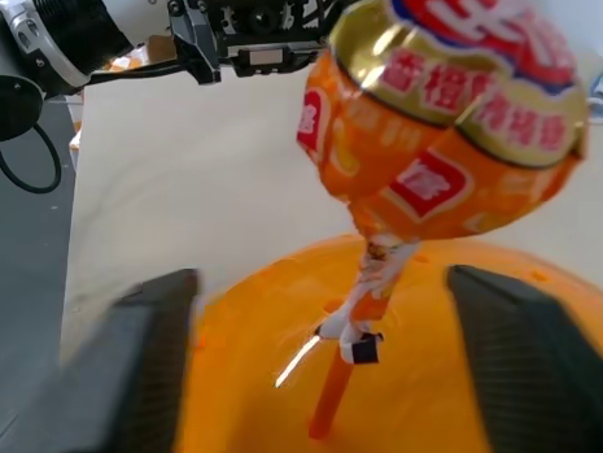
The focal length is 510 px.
### Estimate depth: the surface at x=243, y=5.
around 27.3 centimeters

### What distance is the surface at x=74, y=66 from the camera at?
around 32.8 centimeters

### Compute the norm of the vector from the surface at x=33, y=43 to the surface at x=74, y=66.
around 2.6 centimeters

### From where the camera sits, does the surface at x=83, y=348 lie nearer than the surface at x=33, y=43?
yes

